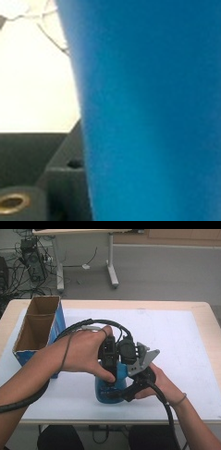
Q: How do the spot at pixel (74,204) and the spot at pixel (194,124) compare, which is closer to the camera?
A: spot at pixel (194,124)
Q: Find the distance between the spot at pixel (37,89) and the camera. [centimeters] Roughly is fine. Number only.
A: 211
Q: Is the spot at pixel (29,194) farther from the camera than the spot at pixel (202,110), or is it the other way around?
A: spot at pixel (29,194)
